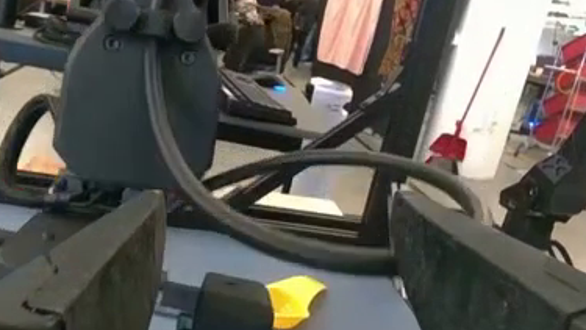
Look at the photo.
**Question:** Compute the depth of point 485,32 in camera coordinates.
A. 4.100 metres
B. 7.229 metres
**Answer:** A

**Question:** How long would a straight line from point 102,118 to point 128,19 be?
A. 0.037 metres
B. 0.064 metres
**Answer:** A

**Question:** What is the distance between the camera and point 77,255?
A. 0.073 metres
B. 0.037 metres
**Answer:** A

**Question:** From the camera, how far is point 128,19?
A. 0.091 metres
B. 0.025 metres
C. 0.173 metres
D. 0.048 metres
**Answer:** C

